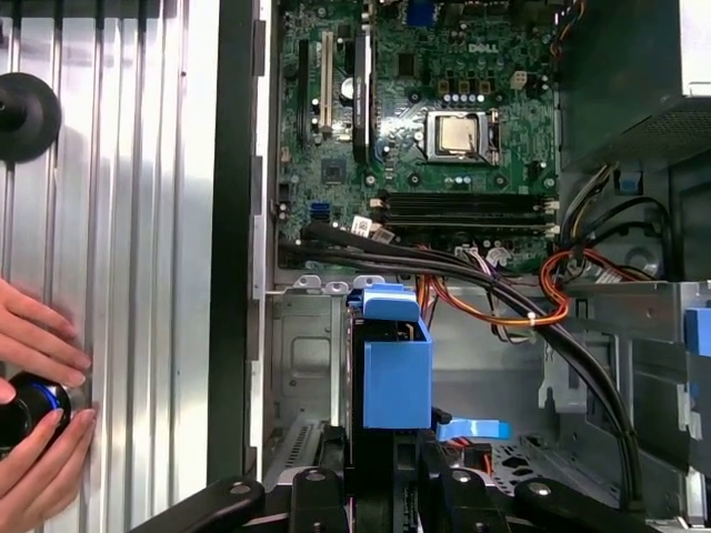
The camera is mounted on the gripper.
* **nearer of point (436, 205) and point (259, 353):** Point (259, 353)
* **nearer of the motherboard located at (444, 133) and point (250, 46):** Point (250, 46)
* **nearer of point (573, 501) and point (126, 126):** Point (573, 501)
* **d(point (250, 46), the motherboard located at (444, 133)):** 20.2 centimetres
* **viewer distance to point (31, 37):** 41.4 centimetres
